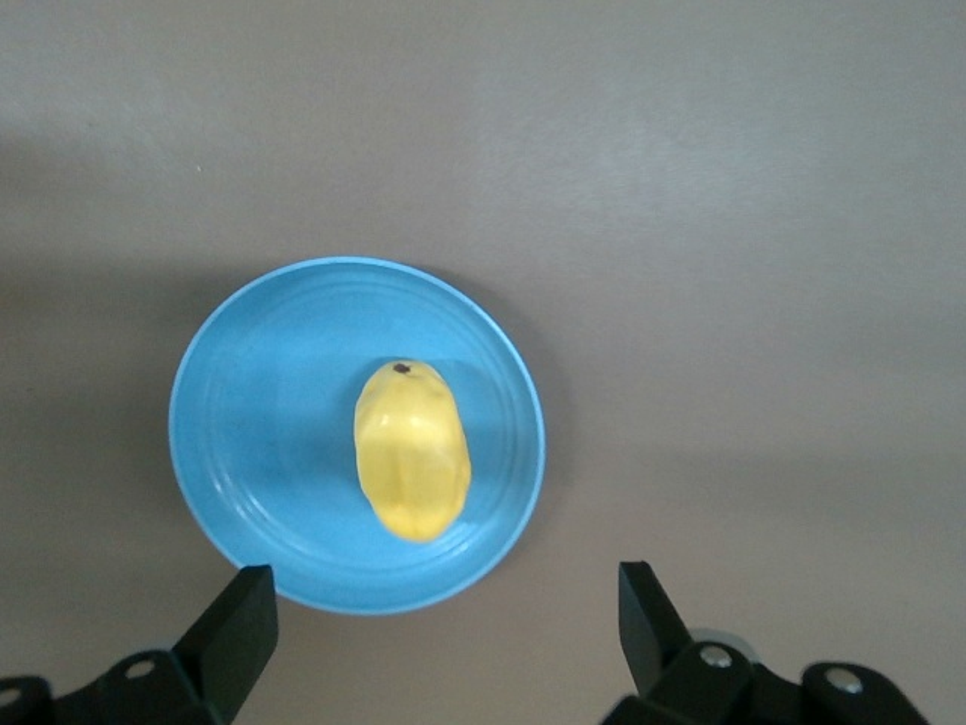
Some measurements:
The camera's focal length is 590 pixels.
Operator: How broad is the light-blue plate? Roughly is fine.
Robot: ~20 cm
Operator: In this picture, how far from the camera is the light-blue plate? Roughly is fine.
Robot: ~31 cm
